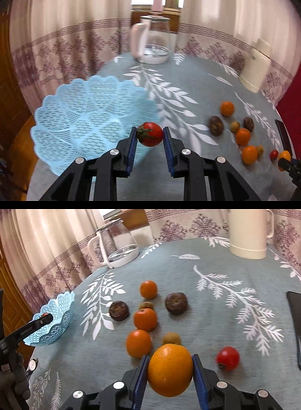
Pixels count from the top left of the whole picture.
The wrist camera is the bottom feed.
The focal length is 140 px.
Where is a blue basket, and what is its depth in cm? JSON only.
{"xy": [55, 318], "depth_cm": 34.7}
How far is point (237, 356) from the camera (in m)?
0.145
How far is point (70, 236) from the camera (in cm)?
57.5
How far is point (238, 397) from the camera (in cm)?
6.2
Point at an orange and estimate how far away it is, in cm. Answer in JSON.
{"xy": [170, 370], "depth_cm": 9.4}
